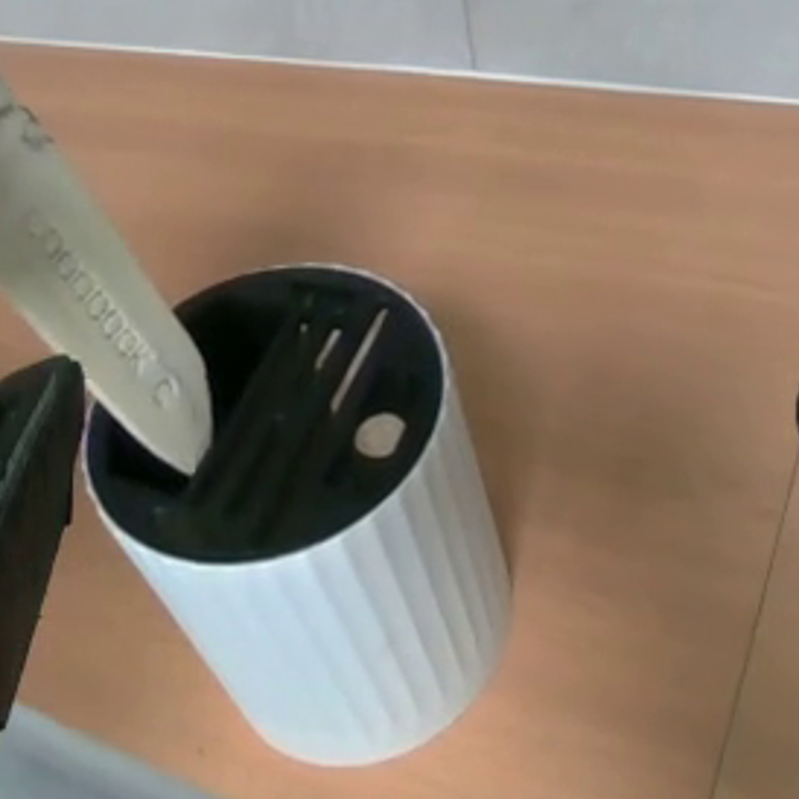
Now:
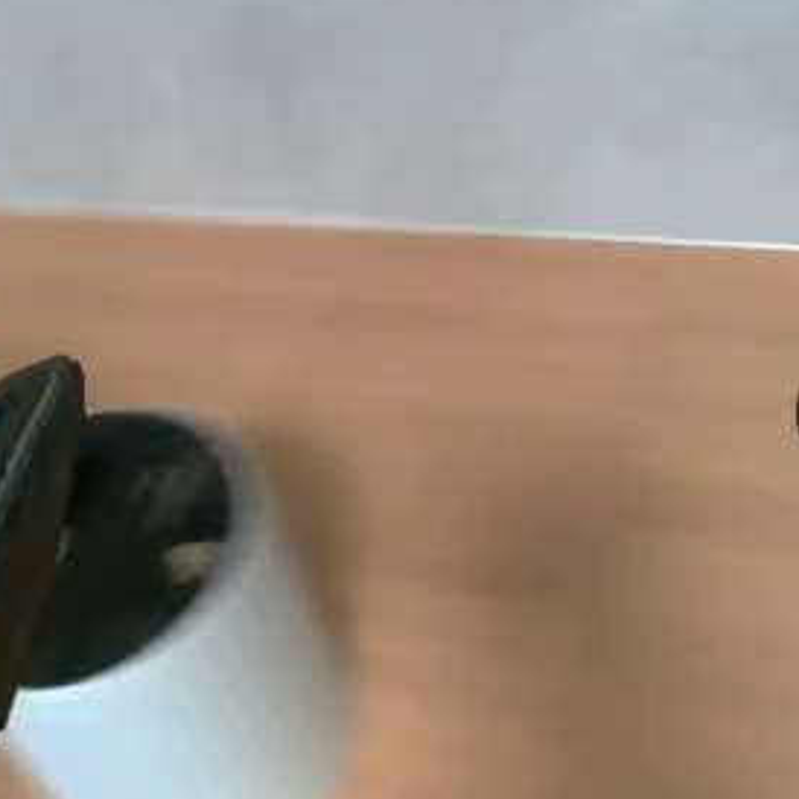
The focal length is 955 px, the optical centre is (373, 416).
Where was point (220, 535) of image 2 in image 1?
[406, 408]
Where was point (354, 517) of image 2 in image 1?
[507, 398]
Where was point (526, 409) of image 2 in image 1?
[700, 292]
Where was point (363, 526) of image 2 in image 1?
[516, 408]
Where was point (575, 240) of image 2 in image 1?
[767, 105]
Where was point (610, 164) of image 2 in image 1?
out of view
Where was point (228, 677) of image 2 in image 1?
[403, 565]
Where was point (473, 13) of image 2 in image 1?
out of view
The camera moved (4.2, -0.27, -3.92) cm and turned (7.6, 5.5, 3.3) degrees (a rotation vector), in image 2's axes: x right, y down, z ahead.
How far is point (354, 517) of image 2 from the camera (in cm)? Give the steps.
Same point in image 1: (507, 398)
Lens distortion: small
Without the rotation = (507, 398) rotated by (-7.6, -5.5, -3.3) degrees = (417, 520)
Disparity in x = 417 − 354 = 63 px
Pixels from centre = 417 − 373 = 44 px
Depth = (focal length × move right − pixels from centre × move ahead) ÷ disparity = (955 × 4.2 − 44 × (-3.92)) ÷ 63 = (4011 − (-172.48)) ÷ 63 = 4183.48 ÷ 63 = 66.4 cm
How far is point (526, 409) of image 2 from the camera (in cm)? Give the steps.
Same point in image 1: (700, 292)
Lens distortion: small
Without the rotation = (700, 292) rotated by (-7.6, -5.5, -3.3) degrees = (594, 406)
Disparity in x = 594 − 526 = 68 px
Pixels from centre = 594 − 373 = 221 px
Depth = (focal length × move right − pixels from centre × move ahead) ÷ disparity = (955 × 4.2 − 221 × (-3.92)) ÷ 68 = (4011 − (-866.32)) ÷ 68 = 4877.32 ÷ 68 = 71.7 cm
